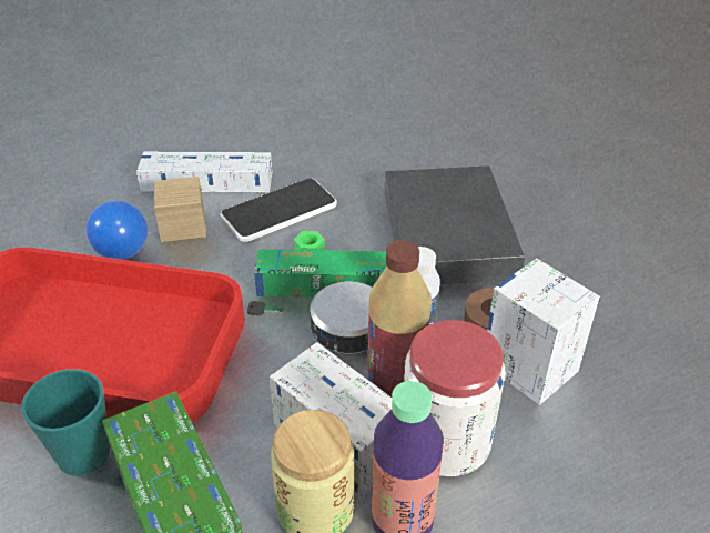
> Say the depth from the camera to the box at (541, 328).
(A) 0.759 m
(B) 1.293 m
A
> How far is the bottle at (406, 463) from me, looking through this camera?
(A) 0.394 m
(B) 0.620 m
B
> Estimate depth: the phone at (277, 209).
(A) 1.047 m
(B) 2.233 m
A
